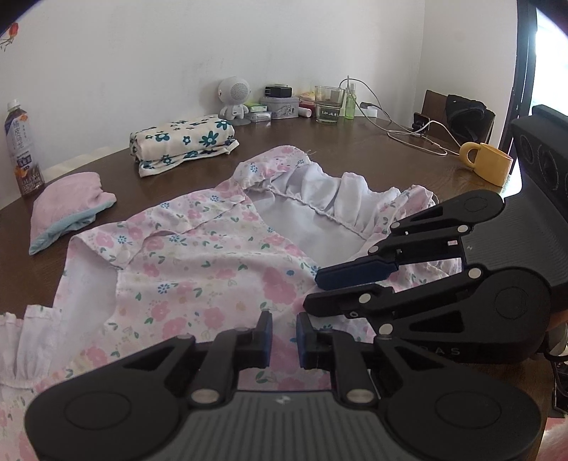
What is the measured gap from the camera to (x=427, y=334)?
98 millimetres

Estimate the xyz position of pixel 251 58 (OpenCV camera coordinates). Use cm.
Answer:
(-9.0, -55.6, 58.3)

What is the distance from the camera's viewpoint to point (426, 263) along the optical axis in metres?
0.21

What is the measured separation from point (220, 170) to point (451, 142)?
794 millimetres

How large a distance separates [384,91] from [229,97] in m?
0.90

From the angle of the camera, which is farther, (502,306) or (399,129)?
(399,129)

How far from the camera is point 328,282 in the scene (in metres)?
0.18

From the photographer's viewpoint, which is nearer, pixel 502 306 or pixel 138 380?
pixel 138 380

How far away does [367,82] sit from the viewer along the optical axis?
939 millimetres

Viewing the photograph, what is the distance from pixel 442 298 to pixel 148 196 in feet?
1.10

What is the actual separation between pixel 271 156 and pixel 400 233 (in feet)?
0.71

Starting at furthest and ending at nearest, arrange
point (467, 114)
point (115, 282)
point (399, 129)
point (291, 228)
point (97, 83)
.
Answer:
point (467, 114), point (399, 129), point (97, 83), point (291, 228), point (115, 282)

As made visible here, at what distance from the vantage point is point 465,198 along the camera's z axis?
0.491ft

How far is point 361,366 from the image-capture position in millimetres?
74

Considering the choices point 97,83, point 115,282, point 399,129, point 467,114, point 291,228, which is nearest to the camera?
point 115,282

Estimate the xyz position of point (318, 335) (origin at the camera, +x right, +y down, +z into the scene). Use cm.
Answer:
(1.5, 3.5, 11.1)

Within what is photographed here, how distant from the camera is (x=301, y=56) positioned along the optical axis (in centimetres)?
67.6

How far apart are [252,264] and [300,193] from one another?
13.0cm

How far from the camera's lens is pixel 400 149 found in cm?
53.6

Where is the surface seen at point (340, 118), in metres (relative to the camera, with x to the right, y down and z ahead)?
(0.181, -0.443, 0.750)

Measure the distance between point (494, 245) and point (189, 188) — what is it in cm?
33.4

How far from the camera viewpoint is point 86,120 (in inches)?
15.77

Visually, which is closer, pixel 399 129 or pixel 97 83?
pixel 97 83
